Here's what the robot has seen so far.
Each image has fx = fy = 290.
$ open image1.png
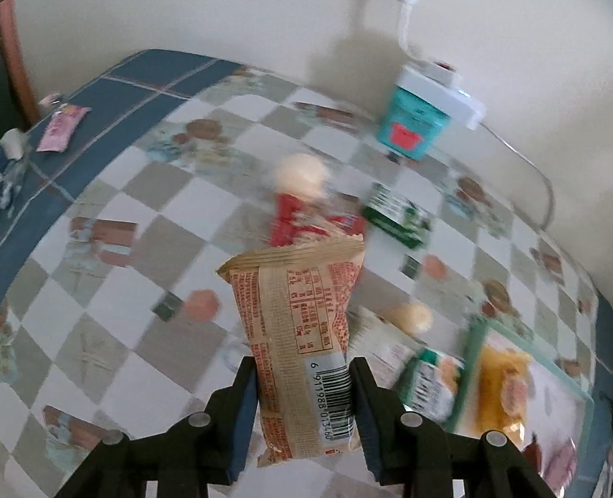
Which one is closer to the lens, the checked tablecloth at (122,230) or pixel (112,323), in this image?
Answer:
pixel (112,323)
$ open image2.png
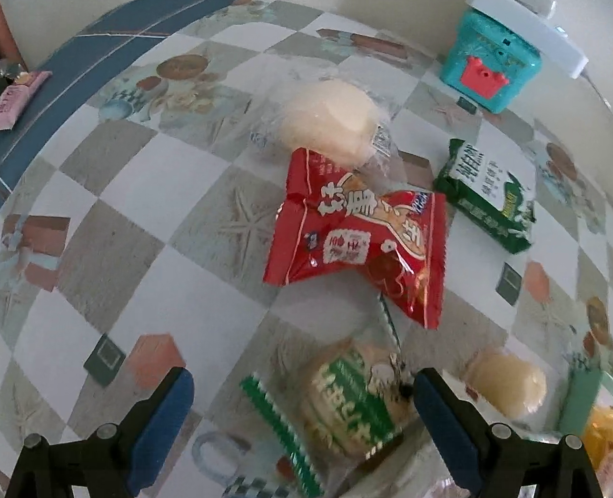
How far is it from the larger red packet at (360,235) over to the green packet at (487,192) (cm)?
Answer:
10.0 cm
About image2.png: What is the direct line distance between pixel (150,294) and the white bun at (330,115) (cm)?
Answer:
12.9 cm
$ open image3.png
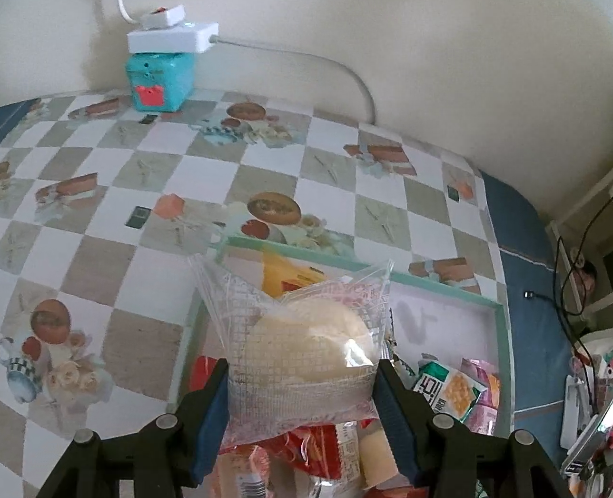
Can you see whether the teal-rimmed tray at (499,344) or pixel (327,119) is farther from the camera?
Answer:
pixel (327,119)
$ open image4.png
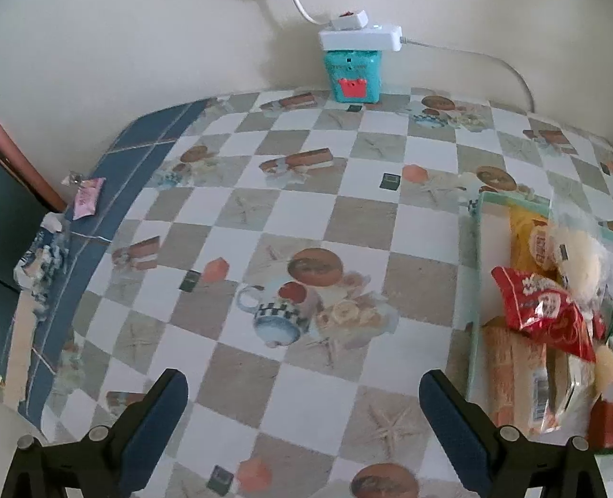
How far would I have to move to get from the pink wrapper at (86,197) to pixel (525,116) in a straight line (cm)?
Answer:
75.7 cm
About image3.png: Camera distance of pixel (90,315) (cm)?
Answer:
19.2 cm
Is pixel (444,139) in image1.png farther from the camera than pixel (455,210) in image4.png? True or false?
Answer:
true
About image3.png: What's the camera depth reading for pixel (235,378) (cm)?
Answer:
10.4 cm
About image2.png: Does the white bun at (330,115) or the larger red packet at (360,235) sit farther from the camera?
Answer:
the white bun
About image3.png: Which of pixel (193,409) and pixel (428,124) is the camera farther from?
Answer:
pixel (428,124)
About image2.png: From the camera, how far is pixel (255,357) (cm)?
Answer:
12.7 cm
